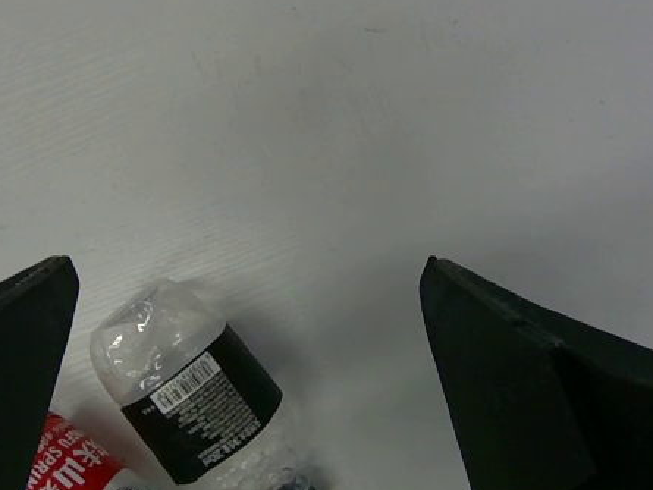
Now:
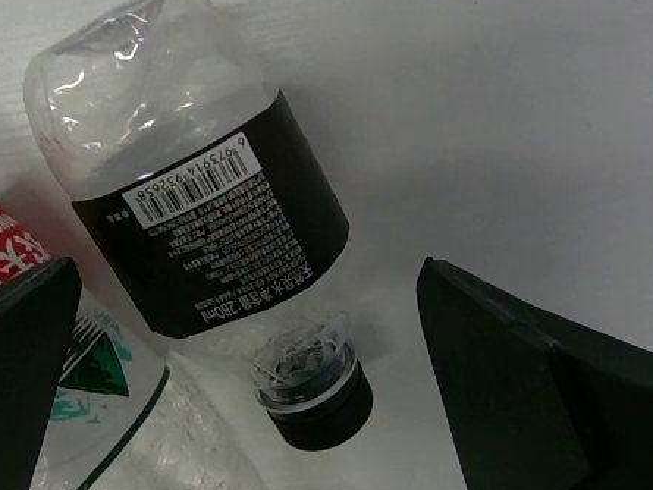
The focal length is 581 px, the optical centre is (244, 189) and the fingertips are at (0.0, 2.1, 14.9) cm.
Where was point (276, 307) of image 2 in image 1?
[244, 448]
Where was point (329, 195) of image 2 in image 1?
[265, 376]
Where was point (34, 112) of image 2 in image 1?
[97, 360]
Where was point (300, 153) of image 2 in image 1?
[242, 355]
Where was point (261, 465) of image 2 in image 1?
out of view
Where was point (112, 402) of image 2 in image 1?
out of view
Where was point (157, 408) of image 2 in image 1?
out of view
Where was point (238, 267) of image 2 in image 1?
[218, 427]
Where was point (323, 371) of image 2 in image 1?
out of view
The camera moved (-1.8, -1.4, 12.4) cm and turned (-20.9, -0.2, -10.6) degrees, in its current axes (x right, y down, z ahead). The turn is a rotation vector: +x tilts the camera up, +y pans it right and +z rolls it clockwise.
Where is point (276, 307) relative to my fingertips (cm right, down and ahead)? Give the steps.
In image 1: (244, 448)
Lens distortion: small
Without the rotation = (244, 448) rotated by (20.9, 0.2, 10.6) degrees = (221, 218)
Disparity in y = 218 - 307 = -89 px
Pixels from centre = 218 - 189 = 29 px
Depth = (focal length * move down - pixels from centre * move ahead) / disparity = (581 * (-1.4) - 29 * 12.4) / (-89) = (-813.4 - 359.6) / (-89) = -1173 / (-89) = 13.2 cm
Right of the camera = (x - centre x) * depth / focal length = (276 - 244) * 13.2 / 581 = 0.7 cm
Down from the camera = (y - centre y) * depth / focal length = (307 - 189) * 13.2 / 581 = 2.7 cm
Offset = (right, down, depth) - fingertips = (0.7, 2.7, 13.2) - (0.0, 2.1, 14.9) = (0.7, 0.6, -1.7) cm
Between the fingers? yes
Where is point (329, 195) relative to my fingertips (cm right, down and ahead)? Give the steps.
In image 1: (265, 376)
Lens distortion: small
Without the rotation = (265, 376) rotated by (20.9, 0.2, 10.6) degrees = (252, 160)
Disparity in x = 252 - 329 = -77 px
Pixels from centre = 252 - 244 = 8 px
Depth = (focal length * move right - pixels from centre * move ahead) / disparity = (581 * (-1.8) - 8 * 12.4) / (-77) = (-1045.8 - 99.2) / (-77) = -1145 / (-77) = 14.9 cm
Right of the camera = (x - centre x) * depth / focal length = (329 - 244) * 14.9 / 581 = 2.2 cm
Down from the camera = (y - centre y) * depth / focal length = (195 - 189) * 14.9 / 581 = 0.2 cm
Offset = (right, down, depth) - fingertips = (2.2, 0.2, 14.9) - (0.0, 2.1, 14.9) = (2.2, -1.9, 0.0) cm
Between the fingers? maybe
